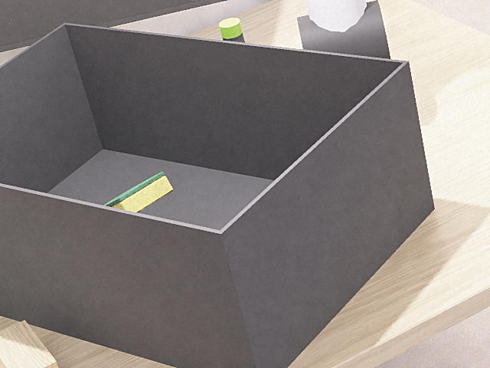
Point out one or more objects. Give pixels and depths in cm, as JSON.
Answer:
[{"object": "sponge", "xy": [142, 194], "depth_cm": 186.2}]

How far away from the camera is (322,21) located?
1.992 m

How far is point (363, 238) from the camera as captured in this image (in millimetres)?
1739

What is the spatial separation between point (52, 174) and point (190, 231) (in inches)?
25.50

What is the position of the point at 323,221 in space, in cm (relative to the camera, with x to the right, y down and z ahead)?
(9.2, 4.5, 166.3)

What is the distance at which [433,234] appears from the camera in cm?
182.1

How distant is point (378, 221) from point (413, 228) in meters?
0.088

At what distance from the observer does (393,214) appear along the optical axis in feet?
5.869

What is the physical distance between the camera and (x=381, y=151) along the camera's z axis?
1743 mm

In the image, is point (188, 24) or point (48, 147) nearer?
point (48, 147)

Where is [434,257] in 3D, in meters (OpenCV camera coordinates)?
(0.238, 0.092, 1.776)

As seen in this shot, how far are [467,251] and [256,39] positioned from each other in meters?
0.808

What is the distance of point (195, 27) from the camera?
2550 mm

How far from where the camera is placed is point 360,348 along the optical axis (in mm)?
1650

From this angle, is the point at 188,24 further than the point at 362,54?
Yes

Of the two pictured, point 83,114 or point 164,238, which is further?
point 83,114

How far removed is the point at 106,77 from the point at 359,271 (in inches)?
22.82

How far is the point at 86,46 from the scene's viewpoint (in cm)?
211.0
